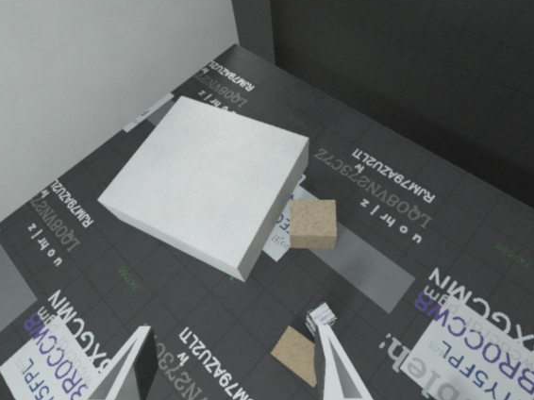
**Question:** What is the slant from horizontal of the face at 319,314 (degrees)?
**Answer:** 0

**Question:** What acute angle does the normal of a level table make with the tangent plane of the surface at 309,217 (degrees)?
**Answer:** 90

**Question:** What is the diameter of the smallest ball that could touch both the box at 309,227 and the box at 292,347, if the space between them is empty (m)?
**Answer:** 0.111

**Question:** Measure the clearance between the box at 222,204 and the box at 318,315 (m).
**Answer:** 0.099

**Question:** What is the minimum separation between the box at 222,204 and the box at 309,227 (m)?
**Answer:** 0.015

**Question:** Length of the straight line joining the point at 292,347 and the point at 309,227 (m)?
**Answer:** 0.153

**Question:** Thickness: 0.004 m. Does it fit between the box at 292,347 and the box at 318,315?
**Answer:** yes

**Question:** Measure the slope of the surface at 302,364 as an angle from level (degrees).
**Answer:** 0

